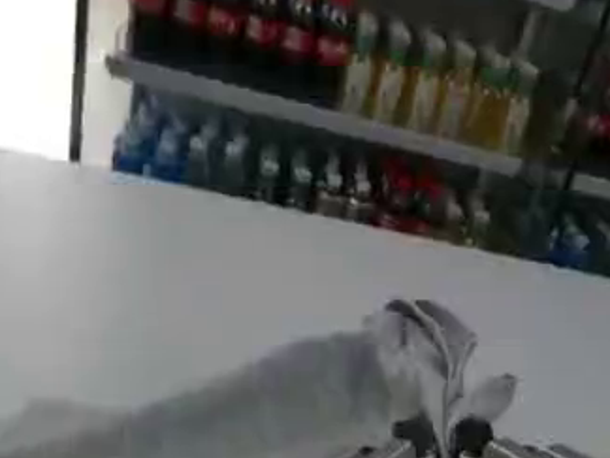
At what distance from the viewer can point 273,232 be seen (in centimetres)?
57.5

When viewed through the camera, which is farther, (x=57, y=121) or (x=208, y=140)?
(x=57, y=121)

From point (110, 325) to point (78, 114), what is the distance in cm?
95.1

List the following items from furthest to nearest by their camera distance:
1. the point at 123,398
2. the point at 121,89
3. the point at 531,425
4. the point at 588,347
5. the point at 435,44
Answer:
the point at 121,89
the point at 435,44
the point at 588,347
the point at 531,425
the point at 123,398

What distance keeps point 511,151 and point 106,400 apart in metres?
1.196

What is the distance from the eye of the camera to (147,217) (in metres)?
0.553

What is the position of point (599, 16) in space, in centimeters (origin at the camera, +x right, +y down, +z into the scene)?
(56.8, -41.3, 115.6)

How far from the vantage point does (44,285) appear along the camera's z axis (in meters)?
0.434

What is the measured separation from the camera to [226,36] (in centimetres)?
130.3

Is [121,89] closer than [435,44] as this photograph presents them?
No

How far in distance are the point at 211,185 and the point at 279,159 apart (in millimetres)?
196

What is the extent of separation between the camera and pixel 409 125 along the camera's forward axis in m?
1.353

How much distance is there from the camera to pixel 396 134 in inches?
52.59

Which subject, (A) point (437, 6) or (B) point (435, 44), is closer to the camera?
(B) point (435, 44)

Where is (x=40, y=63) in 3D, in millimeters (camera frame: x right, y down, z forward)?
(-740, -467, 1951)

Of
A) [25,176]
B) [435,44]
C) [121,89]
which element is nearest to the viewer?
[25,176]

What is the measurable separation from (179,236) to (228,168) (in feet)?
2.905

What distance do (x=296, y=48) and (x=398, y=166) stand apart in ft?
1.224

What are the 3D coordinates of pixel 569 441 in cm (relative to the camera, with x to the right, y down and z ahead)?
(17.4, 14.0, 38.0)

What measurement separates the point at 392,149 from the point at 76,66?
2.345ft

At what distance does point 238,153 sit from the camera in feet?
4.610

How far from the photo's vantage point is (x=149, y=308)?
0.431 m

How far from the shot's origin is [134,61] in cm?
130.5
